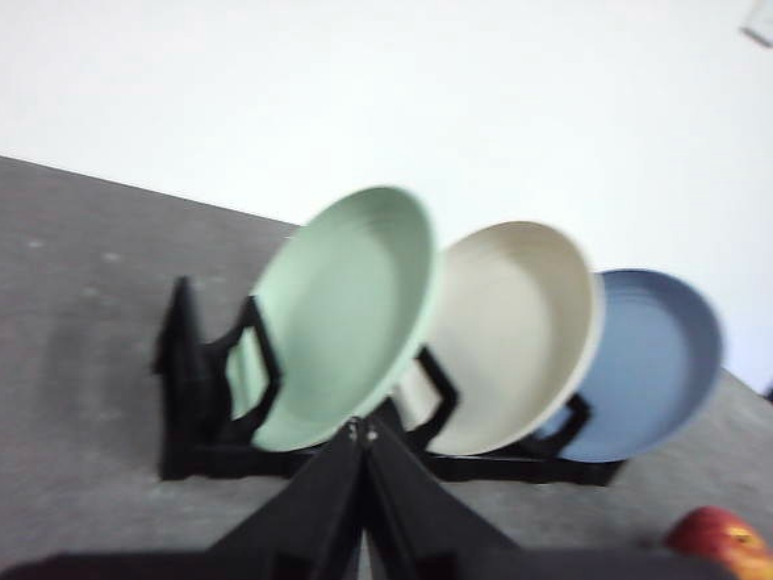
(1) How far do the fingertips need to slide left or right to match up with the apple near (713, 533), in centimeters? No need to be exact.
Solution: right 26
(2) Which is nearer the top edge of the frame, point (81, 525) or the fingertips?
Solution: the fingertips
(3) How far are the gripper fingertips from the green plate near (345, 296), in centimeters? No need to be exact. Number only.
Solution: 31
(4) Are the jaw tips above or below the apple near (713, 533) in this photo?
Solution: above
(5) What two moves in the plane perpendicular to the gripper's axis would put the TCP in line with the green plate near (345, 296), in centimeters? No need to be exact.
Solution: left 1, down 7
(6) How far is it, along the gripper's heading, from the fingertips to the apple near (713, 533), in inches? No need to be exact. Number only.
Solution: 10
